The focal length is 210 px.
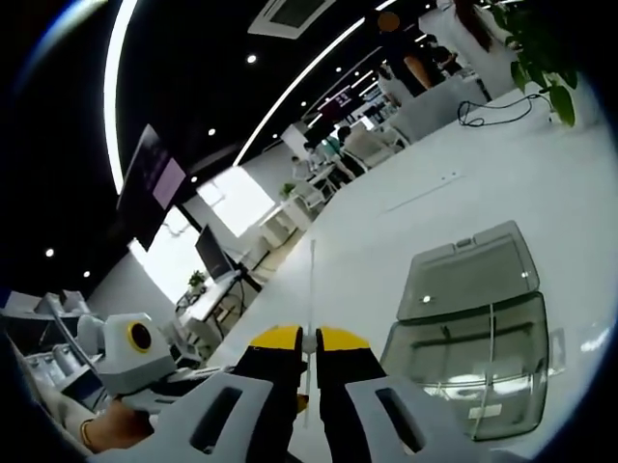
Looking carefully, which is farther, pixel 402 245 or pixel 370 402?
pixel 402 245

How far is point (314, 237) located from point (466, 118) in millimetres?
849

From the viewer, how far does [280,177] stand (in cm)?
570.1

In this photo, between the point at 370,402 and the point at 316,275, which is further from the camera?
the point at 316,275

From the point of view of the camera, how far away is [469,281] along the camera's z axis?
0.168 metres

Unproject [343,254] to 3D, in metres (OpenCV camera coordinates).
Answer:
(0.086, 0.047, 0.518)

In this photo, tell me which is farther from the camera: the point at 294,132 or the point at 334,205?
the point at 294,132

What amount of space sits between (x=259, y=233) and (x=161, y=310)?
3.104m

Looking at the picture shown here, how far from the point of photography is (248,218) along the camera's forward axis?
16.945 ft

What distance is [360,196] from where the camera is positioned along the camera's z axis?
32.45 inches

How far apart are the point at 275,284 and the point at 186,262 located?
4230 mm

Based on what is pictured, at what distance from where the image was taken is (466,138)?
0.463 metres

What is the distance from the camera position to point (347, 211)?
2.589ft

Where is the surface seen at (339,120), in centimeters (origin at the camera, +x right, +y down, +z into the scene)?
(40.3, -157.3, 243.8)

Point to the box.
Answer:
(472,338)

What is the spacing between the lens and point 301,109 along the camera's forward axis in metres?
5.024

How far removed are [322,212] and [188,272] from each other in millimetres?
4079

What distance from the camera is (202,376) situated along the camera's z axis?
0.124 metres
